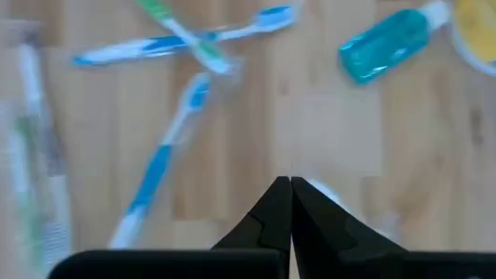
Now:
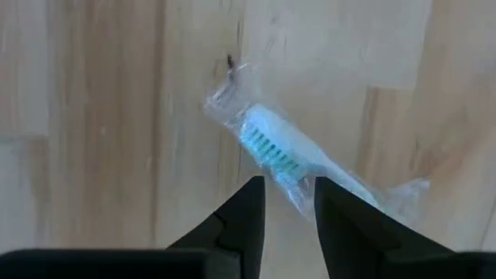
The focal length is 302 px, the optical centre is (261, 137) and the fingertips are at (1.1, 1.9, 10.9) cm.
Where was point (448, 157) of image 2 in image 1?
[414, 205]
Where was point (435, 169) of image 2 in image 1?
[407, 211]
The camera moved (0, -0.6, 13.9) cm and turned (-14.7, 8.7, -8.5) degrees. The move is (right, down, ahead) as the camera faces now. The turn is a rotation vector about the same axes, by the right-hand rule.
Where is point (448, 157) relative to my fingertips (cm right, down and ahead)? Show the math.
Same point in image 1: (414, 205)
Lens distortion: small
Corrected for the turn = (414, 205) rotated by (14.7, -8.7, 8.5) degrees = (351, 142)
Shift in x = 351 − 448 = -97 px
Pixels from centre = 351 − 261 = 90 px
Depth = (focal length × move right − pixels from centre × move ahead) / shift = (302 × 0 − 90 × 13.9) / (-97) = (0 − 1251) / (-97) = -1251 / (-97) = 12.9 cm
Right of the camera = (x − centre x) × depth / focal length = (448 − 261) × 12.9 / 302 = 8.0 cm
Down from the camera = (y − centre y) × depth / focal length = (157 − 137) × 12.9 / 302 = 0.9 cm
From the fingertips = (right, down, depth) − fingertips = (8.0, 0.9, 12.9) − (1.1, 1.9, 10.9) = (6.9, -1.0, 2.0) cm
Would the fingertips close on that exact spot? no
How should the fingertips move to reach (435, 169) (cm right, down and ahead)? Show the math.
Same point in image 1: (407, 211)
Lens distortion: small
Corrected for the turn = (407, 211) rotated by (14.7, -8.7, 8.5) degrees = (344, 146)
Shift in x = 344 − 435 = -91 px
Pixels from centre = 344 − 261 = 83 px
Depth = (focal length × move right − pixels from centre × move ahead) / shift = (302 × 0 − 83 × 13.9) / (-91) = (0 − 1153.7) / (-91) = -1153.7 / (-91) = 12.7 cm
Right of the camera = (x − centre x) × depth / focal length = (435 − 261) × 12.7 / 302 = 7.3 cm
Down from the camera = (y − centre y) × depth / focal length = (169 − 137) × 12.7 / 302 = 1.3 cm
From the fingertips = (right, down, depth) − fingertips = (7.3, 1.3, 12.7) − (1.1, 1.9, 10.9) = (6.2, -0.6, 1.8) cm
Would the fingertips close on that exact spot? no
